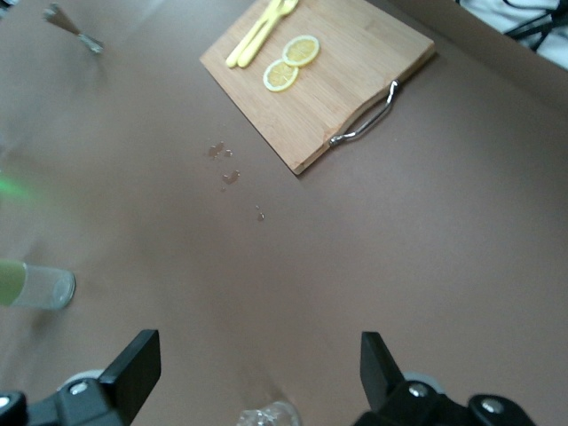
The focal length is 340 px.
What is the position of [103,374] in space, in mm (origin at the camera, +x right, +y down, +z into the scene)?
(-61, 53, 113)

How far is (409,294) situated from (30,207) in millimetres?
821

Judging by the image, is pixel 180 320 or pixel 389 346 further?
pixel 180 320

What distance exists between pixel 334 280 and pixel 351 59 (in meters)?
0.301

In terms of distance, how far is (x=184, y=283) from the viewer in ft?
1.654

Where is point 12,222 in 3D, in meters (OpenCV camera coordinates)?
(-0.628, 0.018, 0.781)

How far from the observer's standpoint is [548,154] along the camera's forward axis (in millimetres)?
343

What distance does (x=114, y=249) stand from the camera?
0.596 meters

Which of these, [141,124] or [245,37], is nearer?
[245,37]

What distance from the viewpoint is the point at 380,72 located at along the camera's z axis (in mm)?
442

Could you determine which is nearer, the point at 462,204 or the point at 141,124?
the point at 462,204

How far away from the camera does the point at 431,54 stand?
433 millimetres

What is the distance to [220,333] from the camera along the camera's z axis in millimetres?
451

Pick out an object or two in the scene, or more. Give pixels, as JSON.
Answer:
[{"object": "cup", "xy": [267, 415]}]

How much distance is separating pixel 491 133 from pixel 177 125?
49.6 cm

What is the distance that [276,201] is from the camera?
475mm

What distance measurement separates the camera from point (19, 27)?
1.155 m

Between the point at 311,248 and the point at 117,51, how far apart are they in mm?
717
